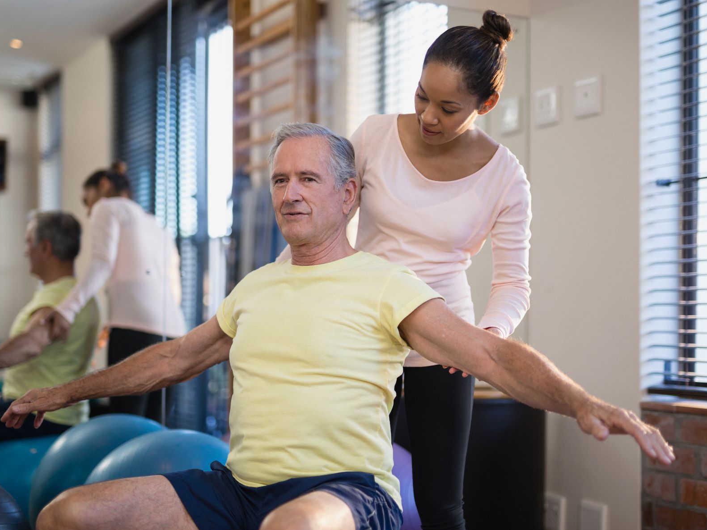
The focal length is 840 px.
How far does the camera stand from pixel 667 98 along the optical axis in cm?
263

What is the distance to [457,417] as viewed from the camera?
1785 millimetres

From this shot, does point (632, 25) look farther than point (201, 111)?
No

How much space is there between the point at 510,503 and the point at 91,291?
5.79ft

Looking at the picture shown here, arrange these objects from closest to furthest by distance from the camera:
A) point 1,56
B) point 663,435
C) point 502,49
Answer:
point 502,49 < point 663,435 < point 1,56

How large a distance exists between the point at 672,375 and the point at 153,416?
6.12ft

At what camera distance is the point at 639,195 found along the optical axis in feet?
8.45

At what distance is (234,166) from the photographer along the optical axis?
3702mm

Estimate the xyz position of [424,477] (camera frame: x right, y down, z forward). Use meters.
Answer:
(0.15, 0.46, 1.79)

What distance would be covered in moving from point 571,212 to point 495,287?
40.3 inches

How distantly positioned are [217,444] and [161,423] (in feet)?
3.14

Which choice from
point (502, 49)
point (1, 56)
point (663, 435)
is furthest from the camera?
point (1, 56)

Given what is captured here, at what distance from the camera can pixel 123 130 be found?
3661mm

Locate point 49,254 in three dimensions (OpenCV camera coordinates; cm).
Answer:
(-120, -4, 331)

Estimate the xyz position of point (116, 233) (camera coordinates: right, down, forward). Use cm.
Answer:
(-96, -13, 338)

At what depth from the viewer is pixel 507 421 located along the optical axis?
270 cm

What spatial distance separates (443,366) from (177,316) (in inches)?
66.6

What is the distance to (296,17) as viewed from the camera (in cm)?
376

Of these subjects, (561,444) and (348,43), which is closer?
(561,444)

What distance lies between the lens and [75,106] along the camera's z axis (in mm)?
3568

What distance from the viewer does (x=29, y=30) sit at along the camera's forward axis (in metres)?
3.24

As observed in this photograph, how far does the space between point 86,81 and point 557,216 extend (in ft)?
6.82

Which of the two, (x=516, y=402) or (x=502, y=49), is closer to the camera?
(x=502, y=49)
